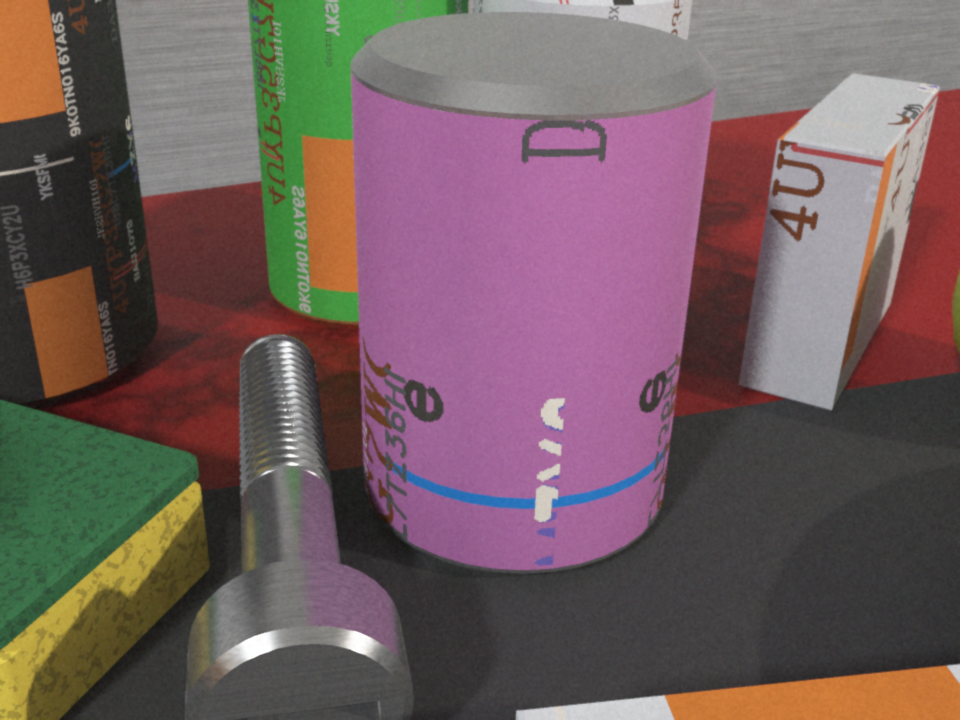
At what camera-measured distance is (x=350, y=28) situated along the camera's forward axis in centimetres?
29.8

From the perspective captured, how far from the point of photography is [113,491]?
21.4cm

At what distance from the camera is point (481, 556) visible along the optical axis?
0.236 metres

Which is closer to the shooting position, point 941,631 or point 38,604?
point 38,604

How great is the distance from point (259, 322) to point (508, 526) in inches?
5.91

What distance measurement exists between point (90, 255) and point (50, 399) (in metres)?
0.042

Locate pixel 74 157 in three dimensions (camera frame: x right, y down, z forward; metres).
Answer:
(-0.103, -0.052, 0.275)

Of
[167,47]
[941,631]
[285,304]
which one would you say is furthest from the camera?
[167,47]

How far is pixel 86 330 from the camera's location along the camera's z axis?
0.967 feet

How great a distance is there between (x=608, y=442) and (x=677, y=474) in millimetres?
60

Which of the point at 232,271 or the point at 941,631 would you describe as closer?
the point at 941,631

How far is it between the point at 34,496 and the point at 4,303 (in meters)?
0.085

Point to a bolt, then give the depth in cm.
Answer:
(292, 609), 17.5 cm

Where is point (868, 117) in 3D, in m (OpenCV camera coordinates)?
(0.108, -0.068, 0.301)

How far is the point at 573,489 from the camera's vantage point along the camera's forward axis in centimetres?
22.8

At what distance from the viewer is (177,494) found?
0.221m

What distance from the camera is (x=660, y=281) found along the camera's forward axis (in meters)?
0.215

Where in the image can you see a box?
[834,236]

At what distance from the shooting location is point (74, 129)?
10.75 inches
